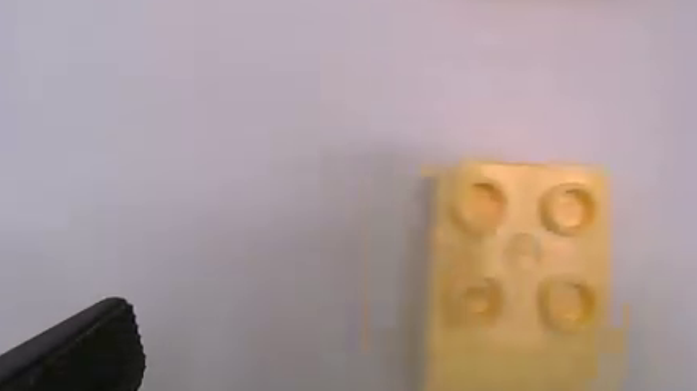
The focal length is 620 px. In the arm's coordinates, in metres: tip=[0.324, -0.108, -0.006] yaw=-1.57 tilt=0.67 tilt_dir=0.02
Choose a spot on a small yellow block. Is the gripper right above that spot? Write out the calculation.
Small yellow block: at (524, 290)
Going straight down, the gripper lands at: (438, 321)
Gap right in the picture ≈ 0.015 m
Gap up in the picture ≈ 0.005 m
Picture right, in the arm's axes = (cos(yaw), sin(yaw)) = (cos(-1.57), sin(-1.57)) = (0.001, -1.000)
Picture up, in the arm's axes = (-sin(yaw), cos(yaw)) = (1.000, 0.001)
Move = gap right * picture right + gap up * picture up = 0.015 * (0.001, -1.000) + 0.005 * (1.000, 0.001) = (0.005, -0.015) m
New position = tip + move = (0.324, -0.108) + (0.005, -0.015) = (0.329, -0.123) m
Length of the move = sqrt(0.005^2 + (-0.015)^2) = 0.016 m
Lined up (within 0.02 m)? 0.016 < 0.02, so yes
